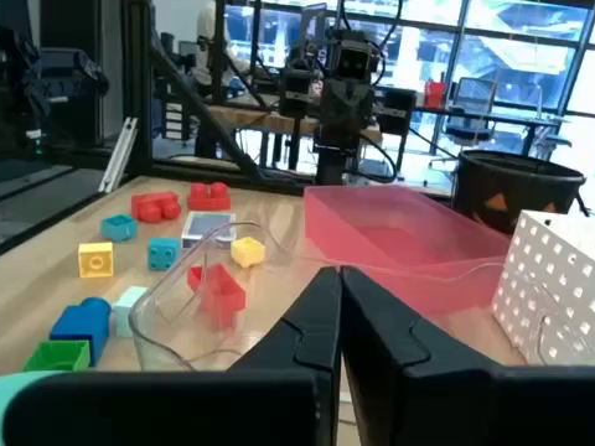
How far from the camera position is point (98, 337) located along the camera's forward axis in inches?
12.36

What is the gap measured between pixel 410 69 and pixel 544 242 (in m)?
3.806

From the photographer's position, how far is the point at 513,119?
3611 millimetres

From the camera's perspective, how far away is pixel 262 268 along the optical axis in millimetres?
494

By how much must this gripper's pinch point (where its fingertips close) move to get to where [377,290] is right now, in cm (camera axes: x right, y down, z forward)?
(0.4, -0.4, -2.1)

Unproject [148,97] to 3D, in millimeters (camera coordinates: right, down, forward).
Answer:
(-273, -231, 745)

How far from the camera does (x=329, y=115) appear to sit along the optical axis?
547 millimetres

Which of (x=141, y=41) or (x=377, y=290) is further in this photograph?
(x=141, y=41)

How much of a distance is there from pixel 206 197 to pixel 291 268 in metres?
0.222

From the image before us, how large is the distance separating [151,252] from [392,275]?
0.856 feet

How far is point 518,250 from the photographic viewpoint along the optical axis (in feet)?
1.331

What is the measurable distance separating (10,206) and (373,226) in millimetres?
2503

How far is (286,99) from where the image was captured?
58.2 centimetres

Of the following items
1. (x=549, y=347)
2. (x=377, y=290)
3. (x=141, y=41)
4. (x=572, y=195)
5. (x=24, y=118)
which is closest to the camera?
(x=377, y=290)

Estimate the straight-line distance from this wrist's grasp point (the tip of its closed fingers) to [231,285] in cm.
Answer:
28.2

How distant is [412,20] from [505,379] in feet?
13.762

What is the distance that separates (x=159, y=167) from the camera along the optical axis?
0.780 m

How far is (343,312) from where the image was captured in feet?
0.282

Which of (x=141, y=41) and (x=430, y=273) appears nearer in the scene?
(x=430, y=273)

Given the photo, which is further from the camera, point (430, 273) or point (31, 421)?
point (430, 273)

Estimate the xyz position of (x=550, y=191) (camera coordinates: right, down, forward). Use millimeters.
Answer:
(330, -41, 514)

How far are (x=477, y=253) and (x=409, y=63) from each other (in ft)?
12.061

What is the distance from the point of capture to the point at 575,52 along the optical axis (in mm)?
3526

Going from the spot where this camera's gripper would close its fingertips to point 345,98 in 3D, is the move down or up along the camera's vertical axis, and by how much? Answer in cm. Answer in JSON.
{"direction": "up", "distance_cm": 18.5}

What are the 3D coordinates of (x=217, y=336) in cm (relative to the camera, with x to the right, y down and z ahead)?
(-7.2, 10.2, 36.5)

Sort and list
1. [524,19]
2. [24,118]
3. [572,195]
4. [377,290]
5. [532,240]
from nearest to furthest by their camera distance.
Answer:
1. [377,290]
2. [532,240]
3. [572,195]
4. [24,118]
5. [524,19]

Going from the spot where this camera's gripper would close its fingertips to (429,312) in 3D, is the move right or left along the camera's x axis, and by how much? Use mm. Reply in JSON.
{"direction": "right", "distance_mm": 130}
